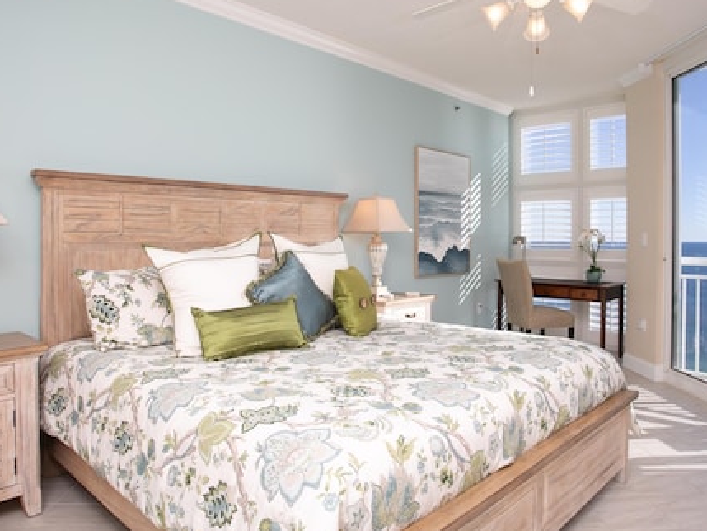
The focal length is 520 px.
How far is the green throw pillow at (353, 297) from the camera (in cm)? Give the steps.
Opposite edges: (345, 268), (364, 336)
Real size ≈ 37.0 cm
Apparent size = √((364 - 345)² + (336 - 268)²) = 71 px
Depth = focal length · real size / apparent size = 520 · 37.0 / 71 = 271.0 cm
